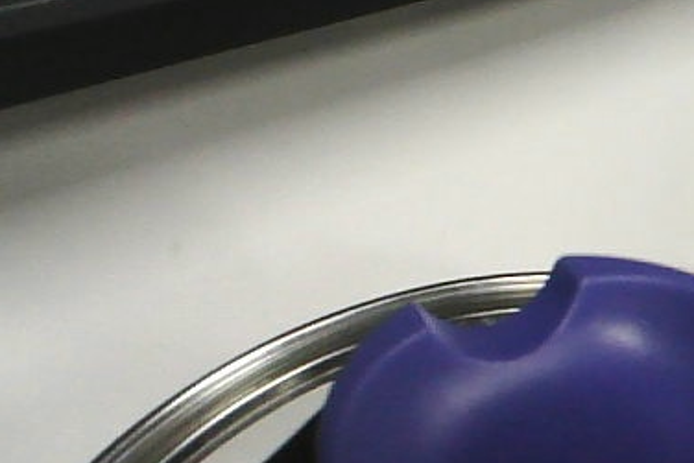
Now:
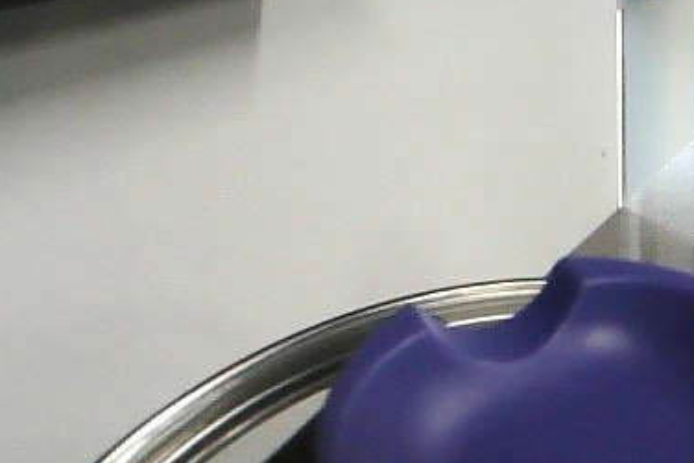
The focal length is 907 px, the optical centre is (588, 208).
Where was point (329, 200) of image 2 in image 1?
out of view
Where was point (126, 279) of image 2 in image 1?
[685, 150]
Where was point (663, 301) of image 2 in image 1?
moved
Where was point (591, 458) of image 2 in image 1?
moved
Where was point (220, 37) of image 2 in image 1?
out of view
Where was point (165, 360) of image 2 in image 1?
out of view
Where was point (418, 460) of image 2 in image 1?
on the gripper
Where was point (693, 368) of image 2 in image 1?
moved
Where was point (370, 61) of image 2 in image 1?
out of view
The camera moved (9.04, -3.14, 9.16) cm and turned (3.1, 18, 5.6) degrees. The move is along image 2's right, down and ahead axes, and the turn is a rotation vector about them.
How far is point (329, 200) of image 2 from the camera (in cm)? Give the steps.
In image 1: out of view, so can't triangulate
Depth ~ 48.4 cm
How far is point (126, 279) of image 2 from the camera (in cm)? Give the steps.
In image 1: (685, 150)
Lens distortion: small
Corrected for the turn = (685, 150) rotated by (-3.1, -18, -5.6) degrees = (394, 204)
Shift in x = 394 - 126 = 268 px
Pixels from centre = 394 - 588 = -194 px
Depth = (focal length * move right - pixels from centre * move ahead) / shift = (907 * 9.04 - (-194) * 9.16) / 268 = (8199.28 - (-1777.04)) / 268 = 9976.32 / 268 = 37.2 cm
